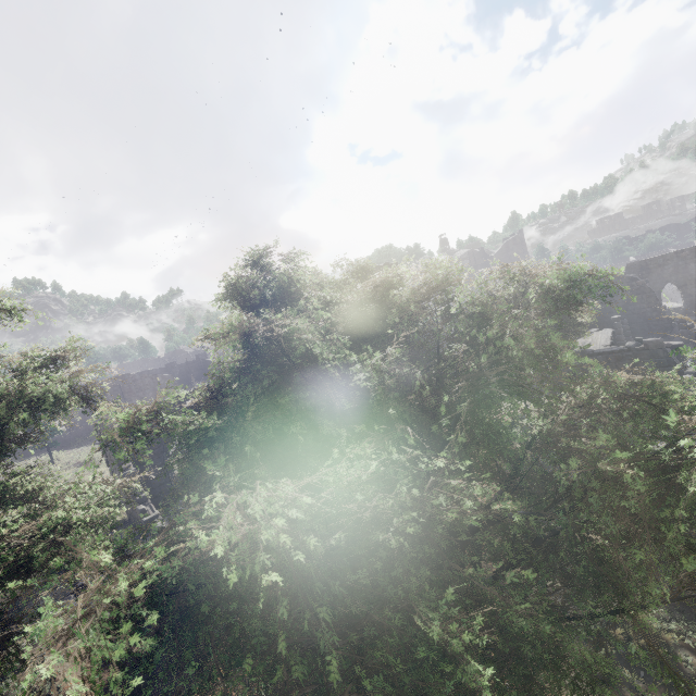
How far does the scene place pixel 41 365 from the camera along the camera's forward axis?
335 inches

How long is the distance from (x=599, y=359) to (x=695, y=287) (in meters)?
29.7

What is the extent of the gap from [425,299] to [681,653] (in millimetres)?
8336

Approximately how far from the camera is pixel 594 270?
132 inches

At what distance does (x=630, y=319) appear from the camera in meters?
31.1

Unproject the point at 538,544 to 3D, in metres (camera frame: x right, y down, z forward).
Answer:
(2.28, 2.34, 4.16)

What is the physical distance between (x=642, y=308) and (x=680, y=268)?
10.1m

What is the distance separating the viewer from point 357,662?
1.98 meters

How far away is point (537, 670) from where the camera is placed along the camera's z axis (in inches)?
114

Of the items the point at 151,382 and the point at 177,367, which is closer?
the point at 151,382

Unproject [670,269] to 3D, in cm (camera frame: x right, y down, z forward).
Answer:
(3289, -804, 3550)

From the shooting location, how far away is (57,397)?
6.88 meters

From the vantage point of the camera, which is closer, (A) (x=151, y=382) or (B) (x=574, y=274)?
(B) (x=574, y=274)

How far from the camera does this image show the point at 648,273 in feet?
120

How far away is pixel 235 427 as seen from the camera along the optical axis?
3.75m

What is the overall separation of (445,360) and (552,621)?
2779 mm

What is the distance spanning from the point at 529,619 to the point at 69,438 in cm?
4637

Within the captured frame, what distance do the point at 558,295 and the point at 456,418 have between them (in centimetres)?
173

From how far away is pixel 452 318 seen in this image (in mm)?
4953

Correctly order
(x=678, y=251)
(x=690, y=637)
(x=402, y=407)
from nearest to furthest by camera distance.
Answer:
(x=402, y=407)
(x=690, y=637)
(x=678, y=251)

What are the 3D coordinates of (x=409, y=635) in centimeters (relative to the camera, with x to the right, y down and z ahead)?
(33, 153, 185)

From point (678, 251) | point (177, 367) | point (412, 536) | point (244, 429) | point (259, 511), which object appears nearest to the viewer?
point (259, 511)

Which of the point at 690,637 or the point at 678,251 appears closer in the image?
the point at 690,637
